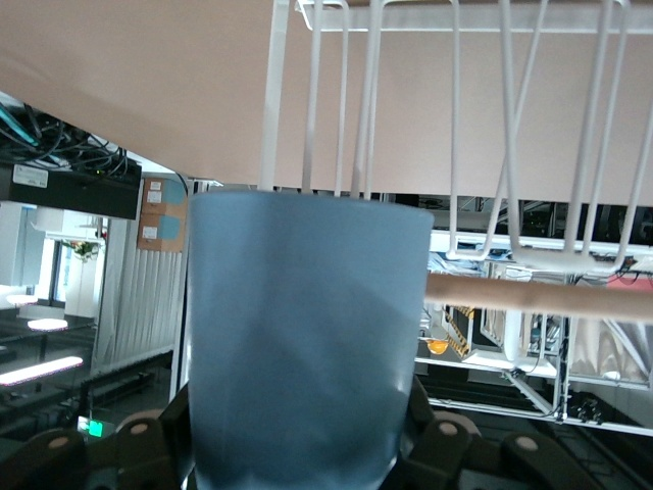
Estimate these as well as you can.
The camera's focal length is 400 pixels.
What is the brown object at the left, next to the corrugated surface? A cardboard box.
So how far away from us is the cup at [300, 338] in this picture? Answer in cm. 9cm
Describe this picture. A gripper's dark fingers hold a blue cup near a white wire rack, with a room that appears upside down in the background, including cables, a cardboard box and lights.
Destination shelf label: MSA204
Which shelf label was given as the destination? MSA204
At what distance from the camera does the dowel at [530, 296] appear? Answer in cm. 16cm
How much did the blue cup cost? The photo can't show that.
